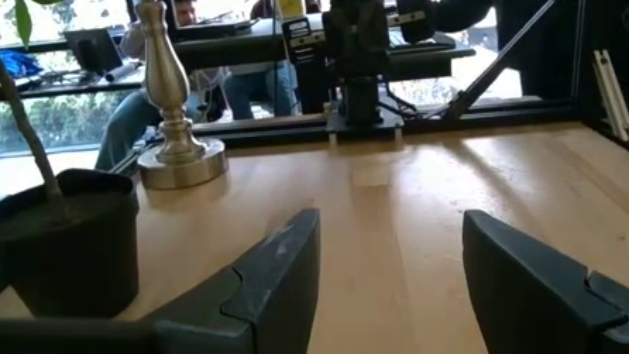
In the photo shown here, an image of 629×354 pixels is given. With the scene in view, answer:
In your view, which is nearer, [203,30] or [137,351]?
[137,351]

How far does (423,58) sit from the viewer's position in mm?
1047

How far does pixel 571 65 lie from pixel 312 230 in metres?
0.809

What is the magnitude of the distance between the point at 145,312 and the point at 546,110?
0.655 metres

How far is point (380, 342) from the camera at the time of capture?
0.335 meters

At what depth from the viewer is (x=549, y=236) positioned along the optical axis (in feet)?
1.405

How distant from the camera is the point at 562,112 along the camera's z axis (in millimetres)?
719

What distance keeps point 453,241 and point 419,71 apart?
0.703 meters

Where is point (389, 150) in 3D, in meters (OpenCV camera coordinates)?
(0.115, -0.041, 0.691)

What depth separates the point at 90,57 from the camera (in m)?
2.129

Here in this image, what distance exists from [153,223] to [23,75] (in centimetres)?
220.7

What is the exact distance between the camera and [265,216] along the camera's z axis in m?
0.539

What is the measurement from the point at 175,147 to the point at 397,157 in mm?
319

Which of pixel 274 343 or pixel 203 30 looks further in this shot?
pixel 203 30

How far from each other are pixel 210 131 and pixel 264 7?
822 mm

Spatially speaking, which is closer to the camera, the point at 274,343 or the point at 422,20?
the point at 274,343

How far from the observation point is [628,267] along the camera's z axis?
0.373 metres

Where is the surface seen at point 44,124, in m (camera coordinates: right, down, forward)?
(-1.994, -0.390, 3.438)

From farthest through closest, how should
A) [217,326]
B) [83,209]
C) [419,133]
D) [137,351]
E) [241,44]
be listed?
[241,44] → [419,133] → [83,209] → [217,326] → [137,351]

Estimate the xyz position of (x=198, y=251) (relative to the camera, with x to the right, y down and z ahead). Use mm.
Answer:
(-119, 76, 482)

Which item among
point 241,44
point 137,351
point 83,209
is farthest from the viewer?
point 241,44

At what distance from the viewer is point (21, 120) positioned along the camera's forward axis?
35.4 centimetres

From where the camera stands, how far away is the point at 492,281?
0.286ft
